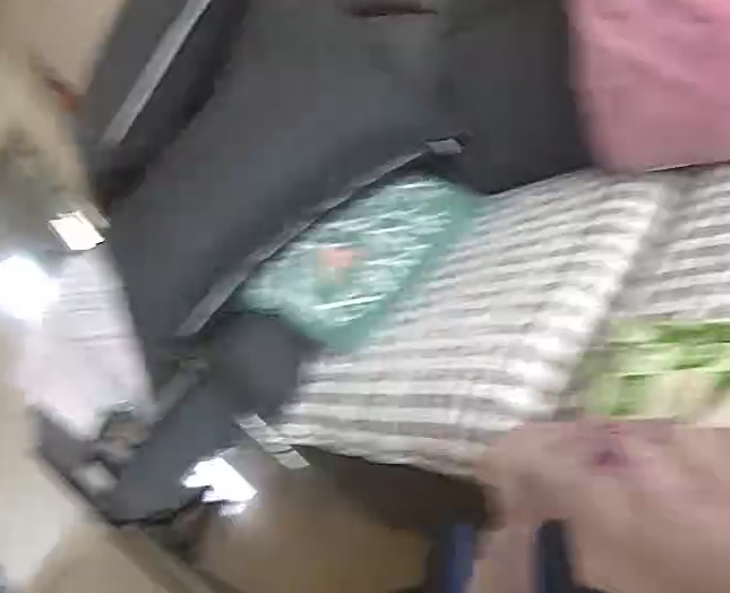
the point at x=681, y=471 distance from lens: 30.3 centimeters
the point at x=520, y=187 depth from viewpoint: 98.2 centimeters
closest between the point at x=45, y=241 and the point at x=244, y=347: the point at x=244, y=347
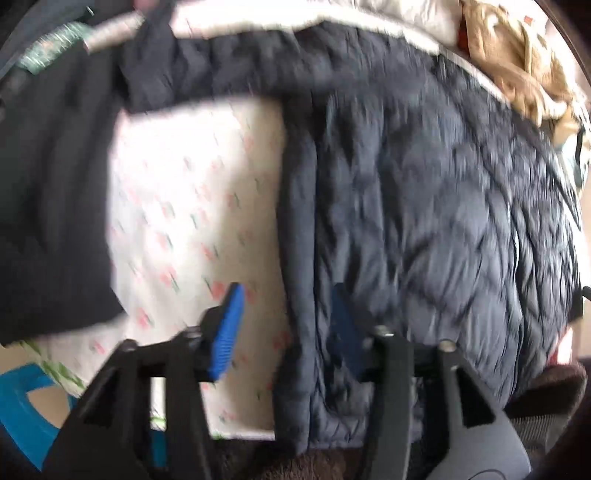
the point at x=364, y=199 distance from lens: 18.8 centimeters
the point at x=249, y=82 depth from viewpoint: 20.8 centimeters
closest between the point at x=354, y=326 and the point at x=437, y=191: the point at x=354, y=326
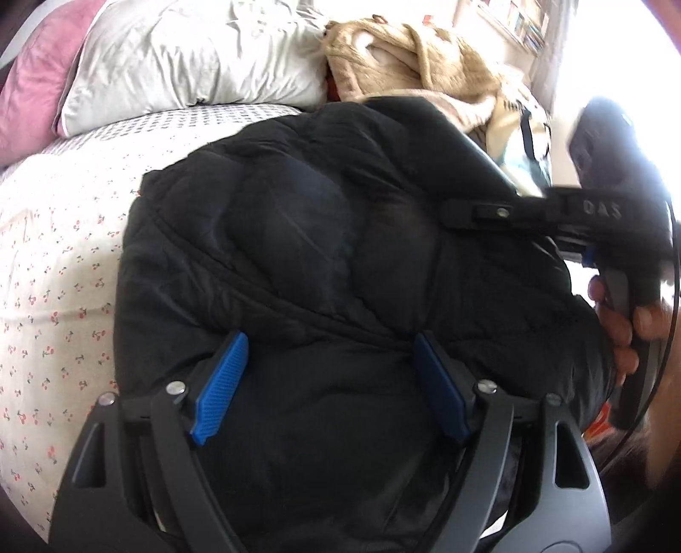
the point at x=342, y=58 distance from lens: 51.9 centimeters
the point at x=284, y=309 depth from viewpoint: 13.8 centimeters
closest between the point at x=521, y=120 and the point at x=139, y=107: the point at x=139, y=107
